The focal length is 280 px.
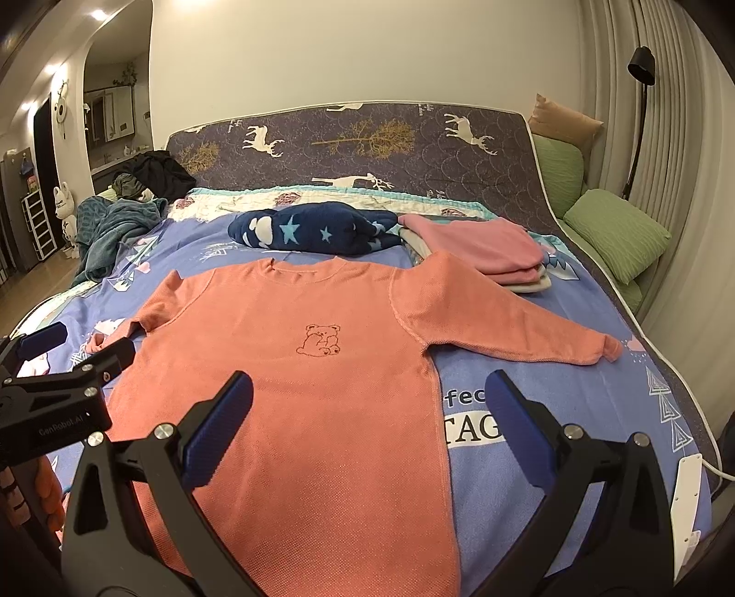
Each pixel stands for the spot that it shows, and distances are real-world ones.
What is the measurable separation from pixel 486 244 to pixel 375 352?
254 millimetres

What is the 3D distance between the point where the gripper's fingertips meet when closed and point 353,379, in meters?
0.154

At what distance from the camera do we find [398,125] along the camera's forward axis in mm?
1102

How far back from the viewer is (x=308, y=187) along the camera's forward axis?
955 mm

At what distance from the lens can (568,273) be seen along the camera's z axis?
0.492 m

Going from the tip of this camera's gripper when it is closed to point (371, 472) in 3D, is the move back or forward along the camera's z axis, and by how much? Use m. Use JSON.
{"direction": "forward", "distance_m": 0.062}

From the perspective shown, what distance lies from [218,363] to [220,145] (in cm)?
134.2

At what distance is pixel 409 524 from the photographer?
0.502 ft

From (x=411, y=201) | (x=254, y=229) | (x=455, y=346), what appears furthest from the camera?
(x=411, y=201)

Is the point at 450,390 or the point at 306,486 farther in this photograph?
the point at 450,390

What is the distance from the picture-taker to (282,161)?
44.04 inches

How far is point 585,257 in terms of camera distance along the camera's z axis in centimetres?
70.3

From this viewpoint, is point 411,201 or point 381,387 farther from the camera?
point 411,201

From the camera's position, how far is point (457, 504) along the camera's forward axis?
0.166 metres

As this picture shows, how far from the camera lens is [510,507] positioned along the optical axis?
15.5 centimetres

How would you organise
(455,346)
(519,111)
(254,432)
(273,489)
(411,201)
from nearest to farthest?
(273,489), (254,432), (455,346), (411,201), (519,111)

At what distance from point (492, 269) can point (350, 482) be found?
0.337m

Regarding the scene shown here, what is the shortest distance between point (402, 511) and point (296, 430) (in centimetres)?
11.4

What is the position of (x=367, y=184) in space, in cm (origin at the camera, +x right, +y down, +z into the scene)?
(-0.3, -38.6, 97.6)

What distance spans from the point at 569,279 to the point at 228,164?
1.408 m

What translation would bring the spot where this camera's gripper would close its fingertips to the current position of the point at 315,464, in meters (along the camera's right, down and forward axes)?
(-0.044, 0.105, 0.066)

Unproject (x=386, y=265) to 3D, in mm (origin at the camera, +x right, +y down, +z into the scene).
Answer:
(30, -43, 472)

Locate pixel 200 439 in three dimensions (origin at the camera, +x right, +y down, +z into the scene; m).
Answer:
(-0.051, 0.045, 0.065)

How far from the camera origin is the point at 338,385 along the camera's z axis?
265 millimetres

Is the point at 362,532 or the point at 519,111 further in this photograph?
the point at 519,111

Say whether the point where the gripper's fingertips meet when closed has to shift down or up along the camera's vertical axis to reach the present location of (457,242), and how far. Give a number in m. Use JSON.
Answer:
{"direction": "up", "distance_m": 0.109}

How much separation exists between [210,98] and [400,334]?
1.754 metres
